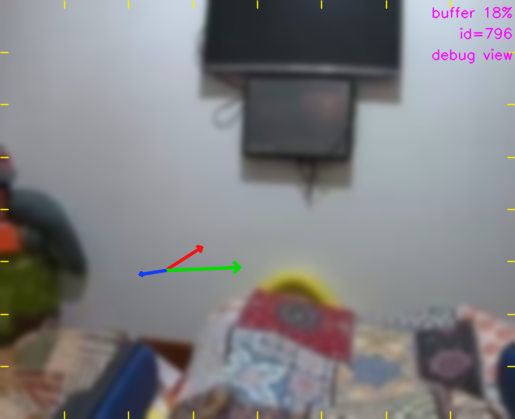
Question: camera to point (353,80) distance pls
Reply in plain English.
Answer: From where the picture was taken, point (353,80) is about 158 centimeters away.

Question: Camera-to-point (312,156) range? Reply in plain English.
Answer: Looking through the camera, point (312,156) is about 158 centimeters away.

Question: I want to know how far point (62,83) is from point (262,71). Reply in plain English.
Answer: The 3D distance between point (62,83) and point (262,71) comes to 91 centimeters.

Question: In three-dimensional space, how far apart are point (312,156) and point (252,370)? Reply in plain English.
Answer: Point (312,156) and point (252,370) are 98 centimeters apart.

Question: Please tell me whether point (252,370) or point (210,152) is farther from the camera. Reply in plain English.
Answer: Looking at point (252,370) and point (210,152), the one further back is point (210,152).

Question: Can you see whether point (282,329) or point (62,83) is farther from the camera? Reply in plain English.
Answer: Between point (282,329) and point (62,83), the more distant from the lens is point (62,83).

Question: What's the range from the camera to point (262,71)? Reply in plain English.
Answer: Point (262,71) is at a depth of 157 centimeters.

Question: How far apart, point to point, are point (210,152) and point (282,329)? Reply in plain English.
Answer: Measured in 3D, the distance from point (210,152) to point (282,329) is 97 centimeters.

